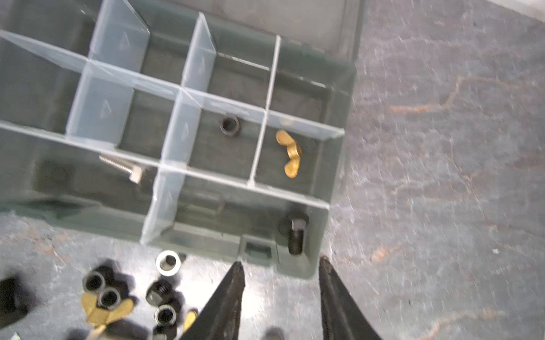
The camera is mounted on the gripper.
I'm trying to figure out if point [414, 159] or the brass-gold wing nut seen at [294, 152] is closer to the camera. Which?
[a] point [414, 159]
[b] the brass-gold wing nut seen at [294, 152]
b
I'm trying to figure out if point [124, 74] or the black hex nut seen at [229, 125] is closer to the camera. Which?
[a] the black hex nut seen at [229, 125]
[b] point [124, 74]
b
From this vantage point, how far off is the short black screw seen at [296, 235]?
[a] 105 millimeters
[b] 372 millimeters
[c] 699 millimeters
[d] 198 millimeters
d
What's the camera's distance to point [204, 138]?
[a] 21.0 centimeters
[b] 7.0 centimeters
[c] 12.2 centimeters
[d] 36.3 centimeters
a
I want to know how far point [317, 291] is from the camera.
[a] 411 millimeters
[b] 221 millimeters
b
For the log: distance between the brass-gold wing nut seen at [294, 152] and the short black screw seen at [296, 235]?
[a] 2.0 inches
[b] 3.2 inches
b
